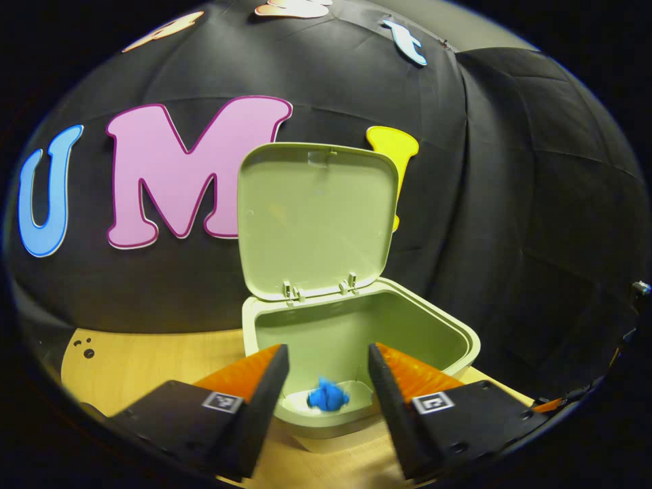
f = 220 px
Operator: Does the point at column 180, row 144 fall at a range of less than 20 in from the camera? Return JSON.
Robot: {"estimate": true}
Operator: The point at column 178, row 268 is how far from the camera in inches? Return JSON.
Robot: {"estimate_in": 14.6}
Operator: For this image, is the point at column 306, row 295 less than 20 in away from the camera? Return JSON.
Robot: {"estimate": true}
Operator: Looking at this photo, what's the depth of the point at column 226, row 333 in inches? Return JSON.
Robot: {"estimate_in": 20.1}
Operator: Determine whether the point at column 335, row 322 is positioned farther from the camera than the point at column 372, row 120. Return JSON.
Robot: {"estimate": false}
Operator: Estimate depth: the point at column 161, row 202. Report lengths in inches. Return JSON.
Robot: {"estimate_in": 12.0}
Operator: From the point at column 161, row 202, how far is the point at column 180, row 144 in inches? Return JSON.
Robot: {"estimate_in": 4.8}
